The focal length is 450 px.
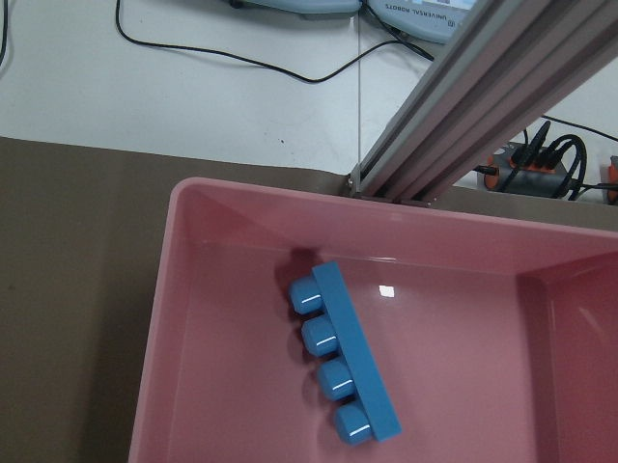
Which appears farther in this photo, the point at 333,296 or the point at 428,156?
the point at 333,296

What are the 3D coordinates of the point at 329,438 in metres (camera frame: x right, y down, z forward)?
(0.015, 0.147, 0.323)

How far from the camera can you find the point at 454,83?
220 mm

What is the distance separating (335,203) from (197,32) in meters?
0.370

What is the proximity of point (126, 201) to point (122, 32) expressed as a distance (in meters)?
0.270

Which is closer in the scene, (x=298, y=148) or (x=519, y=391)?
(x=519, y=391)

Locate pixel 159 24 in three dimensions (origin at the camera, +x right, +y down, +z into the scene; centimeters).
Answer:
(-17.4, -24.5, 52.3)

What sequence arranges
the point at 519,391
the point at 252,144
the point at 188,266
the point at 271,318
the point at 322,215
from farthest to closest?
the point at 252,144
the point at 519,391
the point at 271,318
the point at 188,266
the point at 322,215

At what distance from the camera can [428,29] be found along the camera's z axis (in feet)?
1.823

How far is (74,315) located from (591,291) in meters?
0.387

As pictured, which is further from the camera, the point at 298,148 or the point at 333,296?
the point at 298,148

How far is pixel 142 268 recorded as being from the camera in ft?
1.094

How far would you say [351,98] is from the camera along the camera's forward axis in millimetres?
543

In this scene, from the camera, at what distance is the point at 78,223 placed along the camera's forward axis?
0.334 m

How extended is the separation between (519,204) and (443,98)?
22.3 centimetres

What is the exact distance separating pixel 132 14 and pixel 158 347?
44.2cm

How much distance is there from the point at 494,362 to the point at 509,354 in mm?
15

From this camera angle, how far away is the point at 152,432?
23.8cm

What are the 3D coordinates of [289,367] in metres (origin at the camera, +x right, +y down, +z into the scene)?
(-0.015, 0.099, 0.332)

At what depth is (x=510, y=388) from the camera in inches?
14.23

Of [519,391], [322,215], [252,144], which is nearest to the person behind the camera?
[322,215]

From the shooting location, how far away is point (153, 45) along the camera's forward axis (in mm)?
512

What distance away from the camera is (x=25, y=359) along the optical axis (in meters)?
0.302
